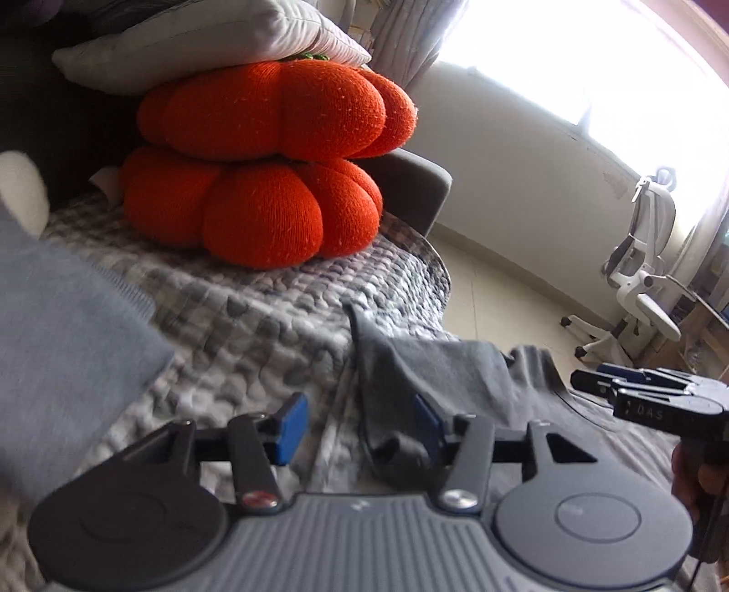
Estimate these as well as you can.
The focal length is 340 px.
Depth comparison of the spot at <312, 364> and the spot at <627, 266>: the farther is the spot at <627, 266>.
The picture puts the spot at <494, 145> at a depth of 1.72 meters.
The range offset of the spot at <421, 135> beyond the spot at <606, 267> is 0.35 meters.
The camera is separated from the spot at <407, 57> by 1.45 meters.
